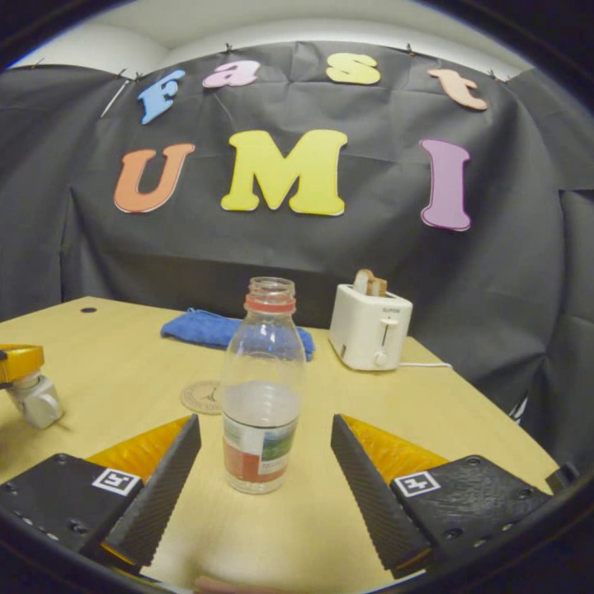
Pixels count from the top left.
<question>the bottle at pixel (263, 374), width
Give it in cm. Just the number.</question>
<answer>5.3</answer>
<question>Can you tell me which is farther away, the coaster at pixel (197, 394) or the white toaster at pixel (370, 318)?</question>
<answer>white toaster</answer>
